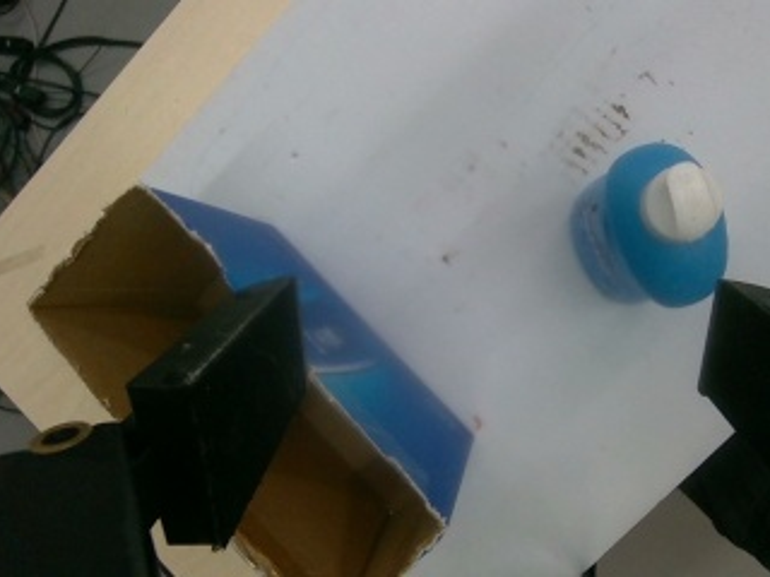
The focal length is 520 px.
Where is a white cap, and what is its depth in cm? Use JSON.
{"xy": [679, 205], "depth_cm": 21.7}
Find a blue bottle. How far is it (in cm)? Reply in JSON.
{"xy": [648, 217], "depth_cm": 22.9}
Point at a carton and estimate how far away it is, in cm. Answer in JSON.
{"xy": [347, 515], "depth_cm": 37.7}
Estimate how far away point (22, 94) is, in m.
1.26
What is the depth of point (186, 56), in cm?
45.8
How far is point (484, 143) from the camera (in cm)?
42.2
